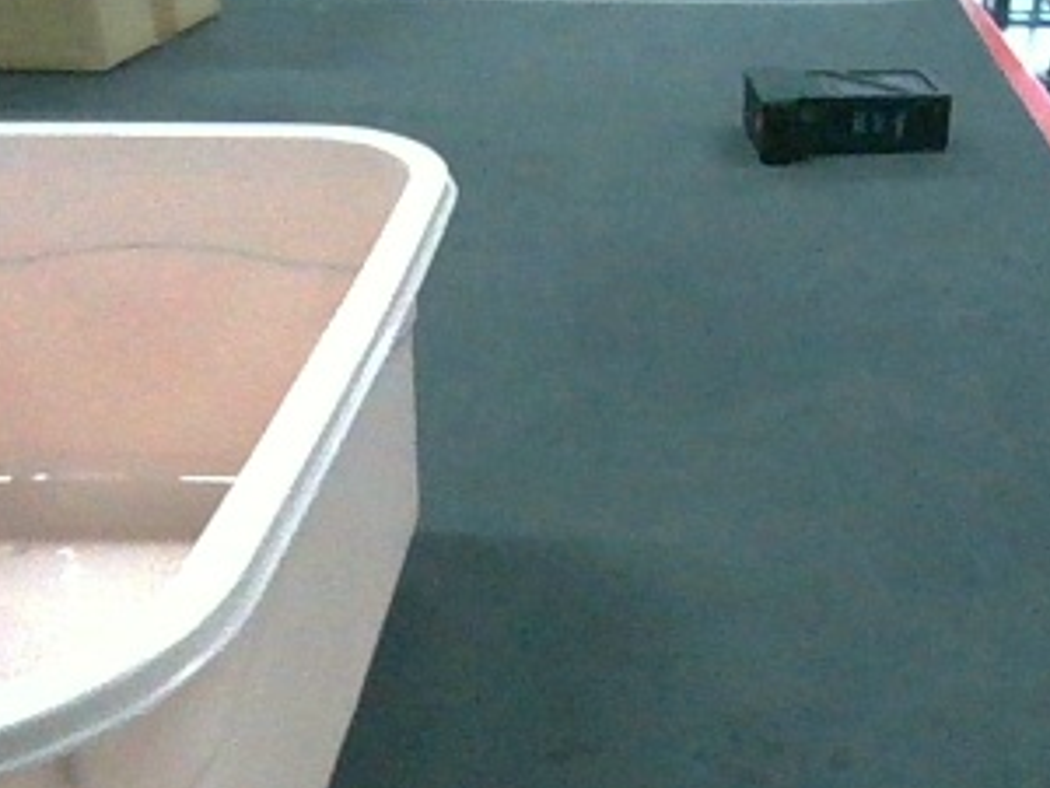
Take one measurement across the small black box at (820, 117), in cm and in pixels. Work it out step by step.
Actual size: about 14.5 cm
Edges: (743, 117), (946, 117)
Apparent size = 946 - 743 = 203 px
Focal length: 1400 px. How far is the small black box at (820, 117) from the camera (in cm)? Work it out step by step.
Depth = focal length * actual size / apparent size = 1400 * 14.5 / 203 = 100.0 cm
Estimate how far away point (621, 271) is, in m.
0.807
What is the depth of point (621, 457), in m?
0.615
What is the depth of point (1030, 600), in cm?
51.9
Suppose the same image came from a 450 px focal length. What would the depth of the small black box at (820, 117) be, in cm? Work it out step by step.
Depth = focal length * actual size / apparent size = 450 * 14.5 / 203 = 32.1 cm
